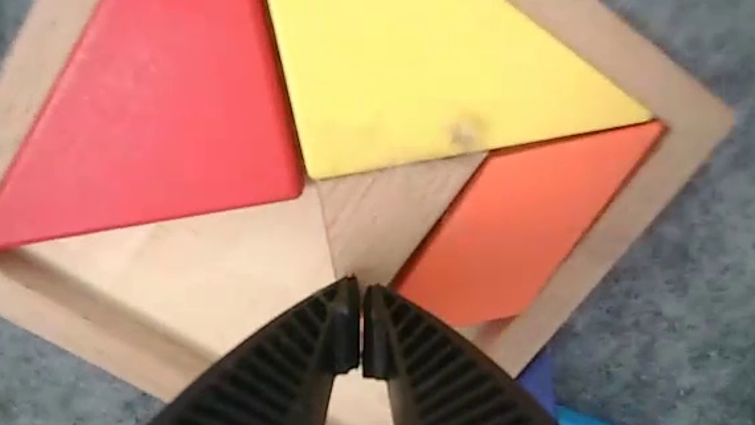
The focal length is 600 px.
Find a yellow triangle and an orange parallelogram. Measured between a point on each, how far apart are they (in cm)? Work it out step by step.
Yellow triangle: at (396, 44), depth ≈ 11.5 cm
Orange parallelogram: at (528, 223), depth ≈ 12.7 cm
Offset in the image plane ≈ 4.5 cm
Depth offset = 12.7 − 11.5 = 1.2 cm
Distance = √(offset in the image plane² + depth offset²) = √(4.5² + 1.2²) = 4.7 cm
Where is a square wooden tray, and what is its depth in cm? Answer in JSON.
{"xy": [685, 156], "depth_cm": 12.4}
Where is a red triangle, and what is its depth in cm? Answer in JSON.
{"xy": [159, 110], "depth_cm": 11.7}
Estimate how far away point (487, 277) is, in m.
0.13
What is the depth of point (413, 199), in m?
0.13
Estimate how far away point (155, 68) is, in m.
0.11
